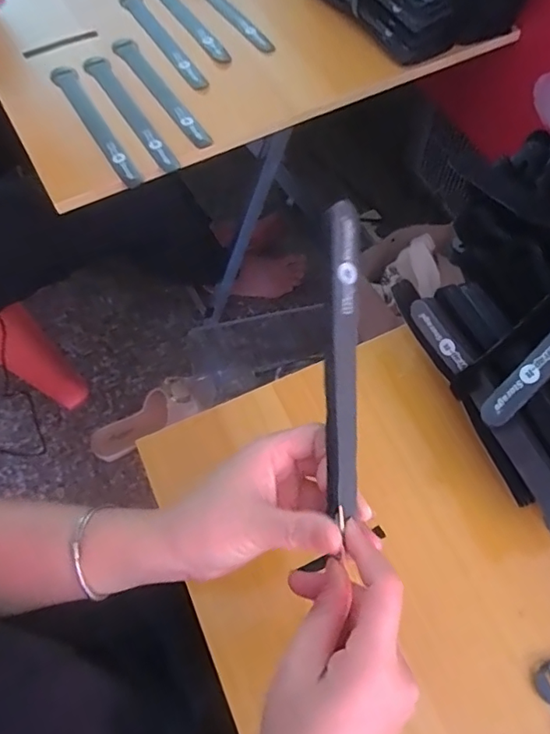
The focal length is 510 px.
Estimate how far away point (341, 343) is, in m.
0.29
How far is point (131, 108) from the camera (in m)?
0.53
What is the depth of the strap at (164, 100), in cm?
55.3
